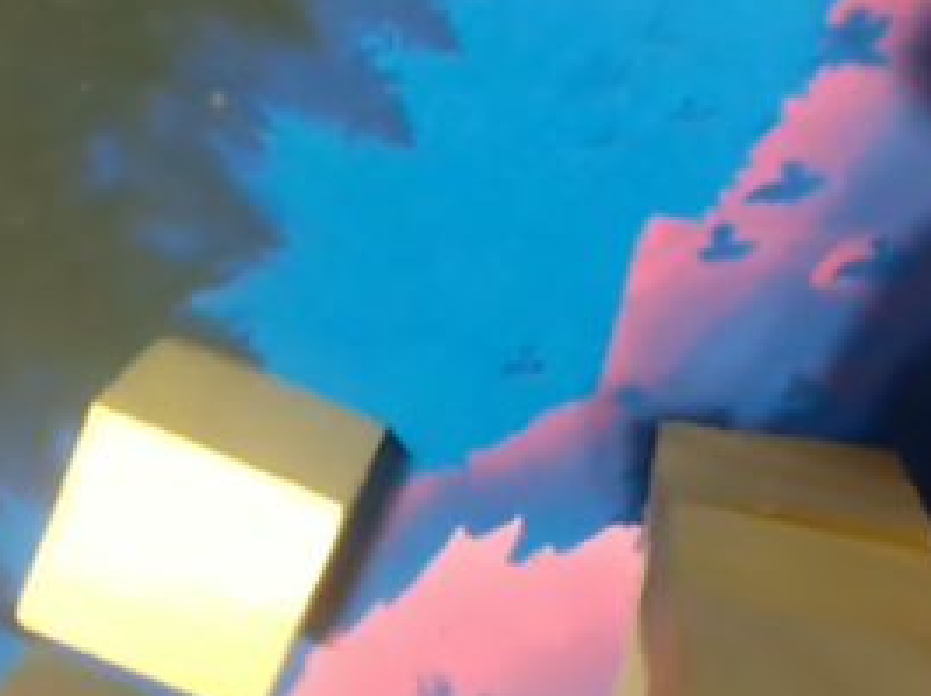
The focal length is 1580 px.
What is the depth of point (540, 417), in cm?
39.3
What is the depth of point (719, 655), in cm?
25.6
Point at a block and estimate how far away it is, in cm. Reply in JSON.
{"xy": [218, 473], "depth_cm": 34.5}
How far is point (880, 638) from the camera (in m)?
0.276
